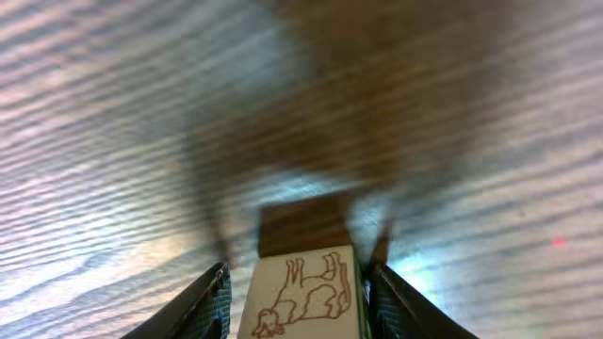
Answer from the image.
How far left or right of the fingertips is the red-line drawing? Give it in cm. Return JSON. Use signs: + is left. Answer: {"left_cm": -0.5}
